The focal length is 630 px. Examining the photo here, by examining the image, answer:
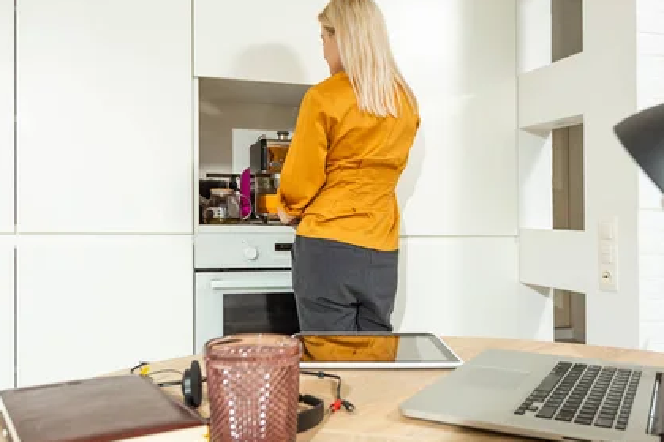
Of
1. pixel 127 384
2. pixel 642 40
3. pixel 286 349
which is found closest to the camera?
pixel 286 349

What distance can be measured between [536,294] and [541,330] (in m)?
0.16

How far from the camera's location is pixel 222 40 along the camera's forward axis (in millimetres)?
2270

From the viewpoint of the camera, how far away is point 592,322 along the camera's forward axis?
2.08 meters

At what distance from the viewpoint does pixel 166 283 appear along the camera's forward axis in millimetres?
2195

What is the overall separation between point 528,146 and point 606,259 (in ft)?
2.39

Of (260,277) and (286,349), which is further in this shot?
(260,277)

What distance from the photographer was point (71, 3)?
2.13 m

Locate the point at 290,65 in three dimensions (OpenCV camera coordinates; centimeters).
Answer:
(-16, -58, 234)

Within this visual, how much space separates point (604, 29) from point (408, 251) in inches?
41.2

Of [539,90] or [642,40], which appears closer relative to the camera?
[642,40]

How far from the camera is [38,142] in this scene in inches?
82.5

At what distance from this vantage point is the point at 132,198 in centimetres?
217

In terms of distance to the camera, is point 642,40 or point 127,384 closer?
point 127,384

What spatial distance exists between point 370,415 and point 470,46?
6.99 feet

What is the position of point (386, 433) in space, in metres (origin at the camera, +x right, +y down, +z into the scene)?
(0.05, 0.21, 0.63)

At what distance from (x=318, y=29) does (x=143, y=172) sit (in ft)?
2.75

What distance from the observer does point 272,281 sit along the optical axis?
2289 millimetres

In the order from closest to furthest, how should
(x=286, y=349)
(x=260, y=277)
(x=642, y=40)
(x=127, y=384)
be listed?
(x=286, y=349) → (x=127, y=384) → (x=642, y=40) → (x=260, y=277)

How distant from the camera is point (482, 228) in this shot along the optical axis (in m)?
2.53

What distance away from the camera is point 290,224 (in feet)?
6.97

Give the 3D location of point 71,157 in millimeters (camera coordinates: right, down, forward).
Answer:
(-864, -214, 2118)

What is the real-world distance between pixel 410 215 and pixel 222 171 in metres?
0.88
